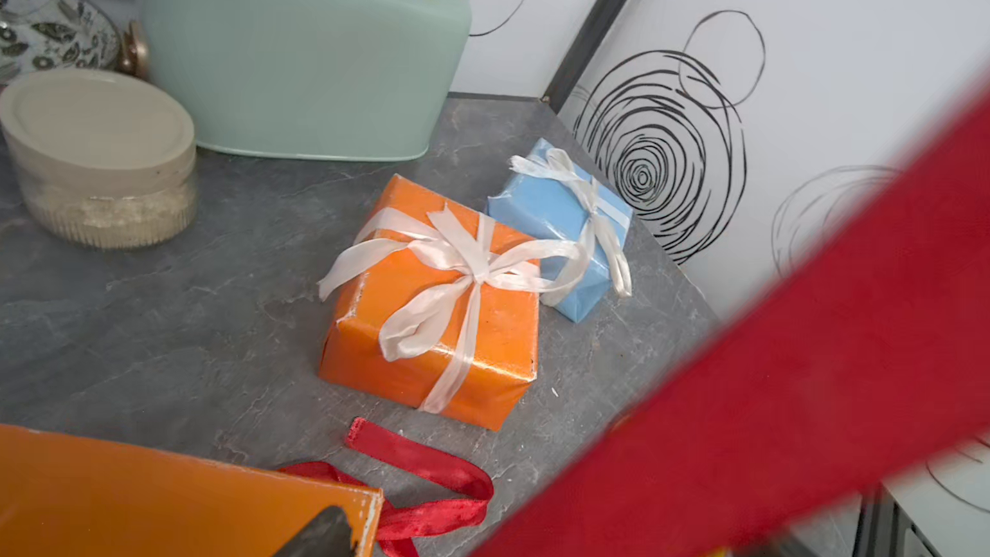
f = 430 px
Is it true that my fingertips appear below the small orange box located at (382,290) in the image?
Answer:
yes
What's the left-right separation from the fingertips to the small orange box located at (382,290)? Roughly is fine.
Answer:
left 4 inches
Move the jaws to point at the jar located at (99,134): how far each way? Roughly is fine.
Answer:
left 9 inches; up 2 inches
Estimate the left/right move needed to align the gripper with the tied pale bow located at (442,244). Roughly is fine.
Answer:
left 3 inches
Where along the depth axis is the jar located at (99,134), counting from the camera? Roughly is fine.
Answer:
about 9 inches
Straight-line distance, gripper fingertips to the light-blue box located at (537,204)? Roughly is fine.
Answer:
about 13 inches
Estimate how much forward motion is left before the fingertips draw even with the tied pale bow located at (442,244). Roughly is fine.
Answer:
about 9 inches
